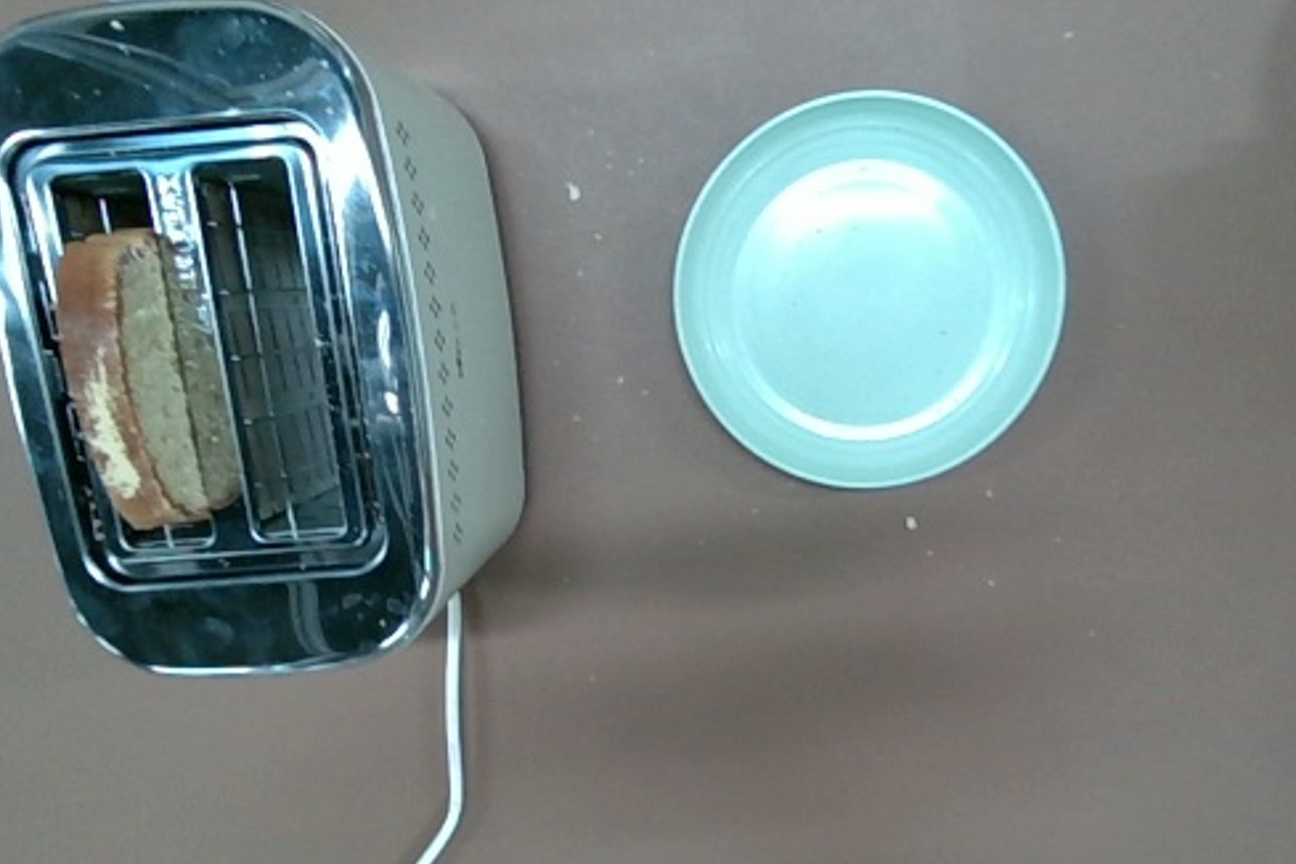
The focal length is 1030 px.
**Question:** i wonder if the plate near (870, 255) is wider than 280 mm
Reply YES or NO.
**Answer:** NO

